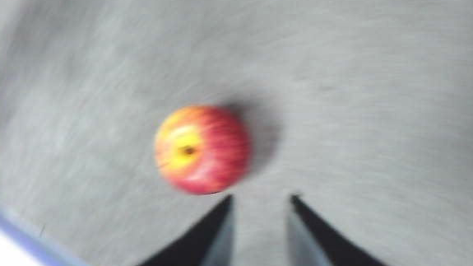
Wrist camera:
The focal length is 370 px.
Question: The apple is on the left or the right of the end effector?
Answer: Should be left.

Question: What's the along-axis gap between the gripper tips and the apple, in inches?
Answer: 5.7 inches or so.

